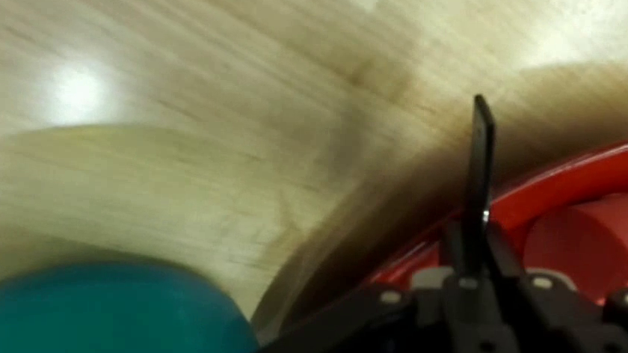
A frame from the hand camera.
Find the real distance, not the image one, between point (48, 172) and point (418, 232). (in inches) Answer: 4.9 in.
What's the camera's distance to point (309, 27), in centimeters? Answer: 14.4 cm.
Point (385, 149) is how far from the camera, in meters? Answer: 0.177 m.
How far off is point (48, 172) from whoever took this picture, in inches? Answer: 6.0 in.
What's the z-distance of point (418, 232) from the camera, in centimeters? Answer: 20.8 cm.
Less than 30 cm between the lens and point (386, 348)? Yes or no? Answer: Yes.
